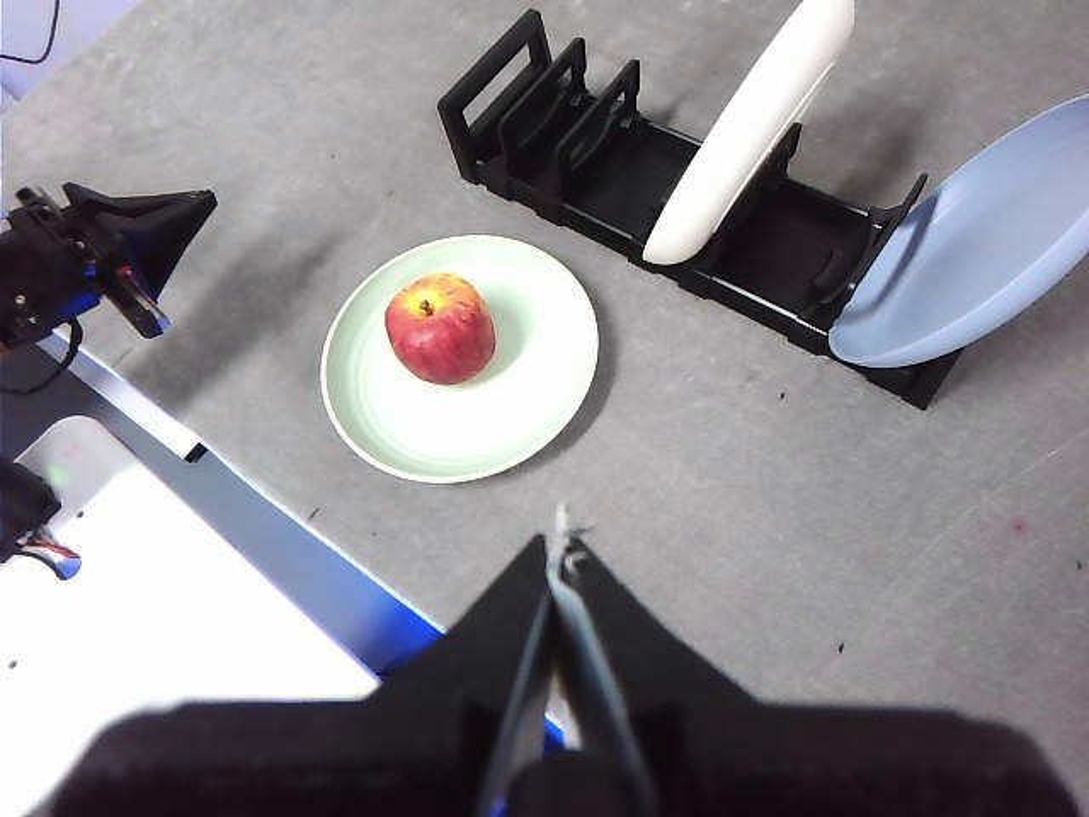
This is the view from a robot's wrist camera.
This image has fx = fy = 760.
**Question:** Does the apple stretch wider than 12cm? Reply YES or NO.
**Answer:** NO

**Question:** Before I do anything, I need to know how wide the green plate is.
**Answer:** roughly 20.1cm

**Question:** Work out whether the apple or the plate rack is the more distant one.
**Answer:** the plate rack

